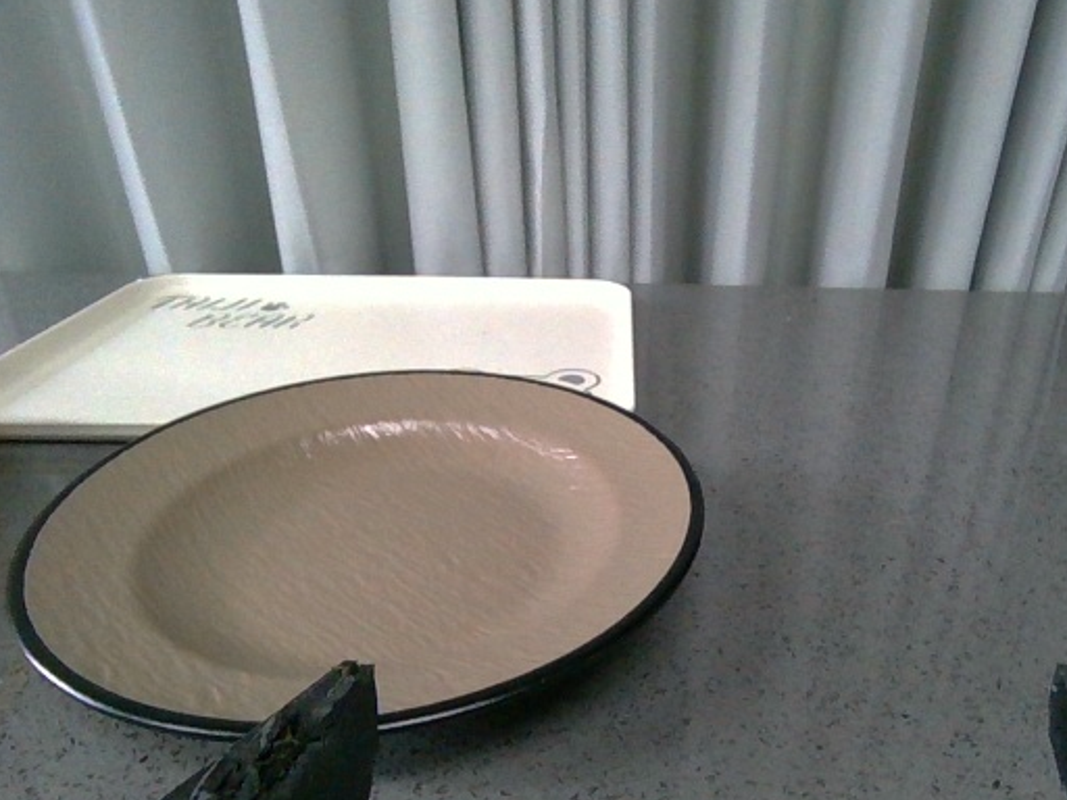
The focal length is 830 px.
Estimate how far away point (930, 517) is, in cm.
38.5
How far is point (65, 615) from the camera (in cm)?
23.6
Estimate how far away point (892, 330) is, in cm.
62.1
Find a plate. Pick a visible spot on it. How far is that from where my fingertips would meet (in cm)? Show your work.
Where the fingertips would meet: pixel (691, 688), depth: about 10.0 cm
Plate: pixel (455, 532), depth: about 32.5 cm
Ahead = object depth - fingertip depth = 32.5 - 10.0 = 22.5 cm
Right of the fingertips: about -7.5 cm
Down from the fingertips: about -1.1 cm
Distance = sqrt(ahead^2 + right^2 + down^2) = sqrt(22.5^2 + (-7.5)^2 + (-1.1)^2) = 23.7 cm
